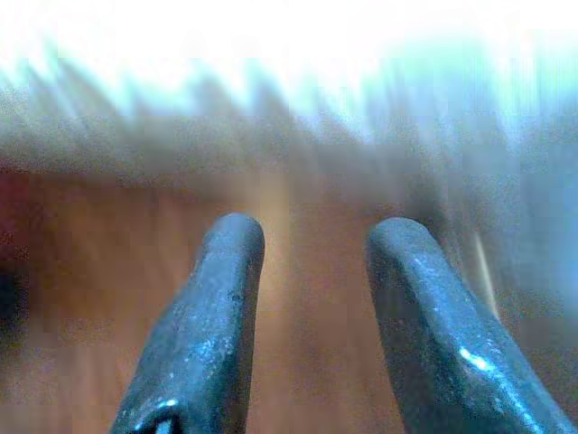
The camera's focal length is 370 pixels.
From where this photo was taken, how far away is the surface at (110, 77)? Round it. About 29 cm.
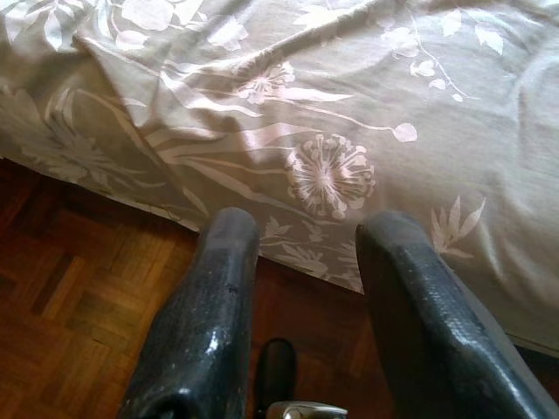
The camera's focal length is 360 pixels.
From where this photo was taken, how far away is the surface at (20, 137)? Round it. About 38 cm.
